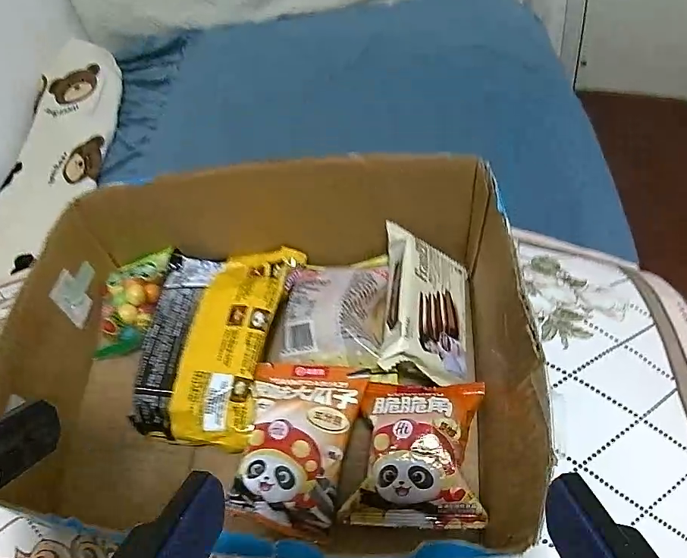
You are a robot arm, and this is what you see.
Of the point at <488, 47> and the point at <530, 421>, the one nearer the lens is the point at <530, 421>.
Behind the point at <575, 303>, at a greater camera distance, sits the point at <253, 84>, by 79.3 centimetres.
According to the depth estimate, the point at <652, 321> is 33.4 centimetres from the camera.
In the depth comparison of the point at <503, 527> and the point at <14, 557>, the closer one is the point at <503, 527>.
